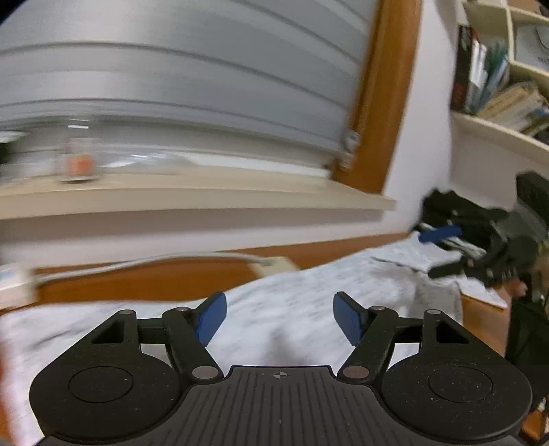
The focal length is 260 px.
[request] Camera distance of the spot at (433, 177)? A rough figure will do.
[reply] 80 centimetres.
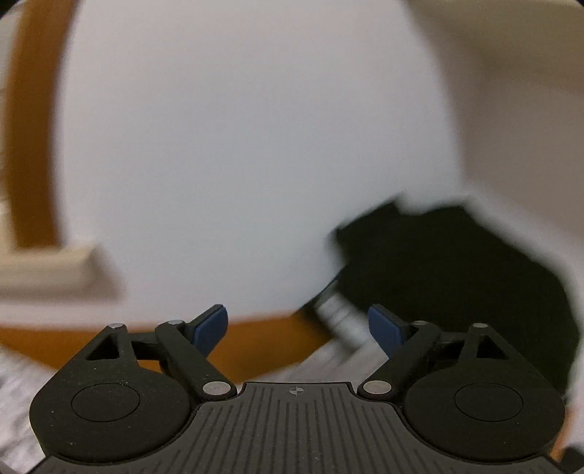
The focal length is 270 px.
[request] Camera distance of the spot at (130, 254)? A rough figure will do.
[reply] 26 centimetres.
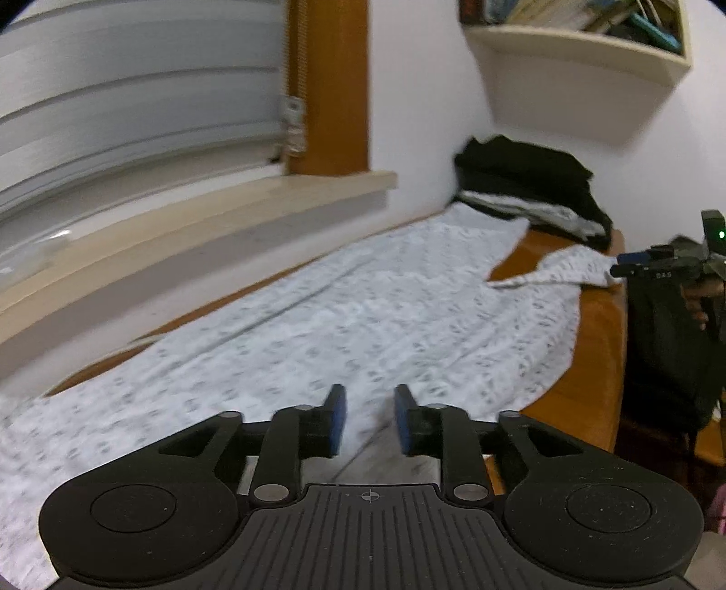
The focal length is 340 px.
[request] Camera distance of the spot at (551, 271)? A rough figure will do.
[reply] 45 centimetres.
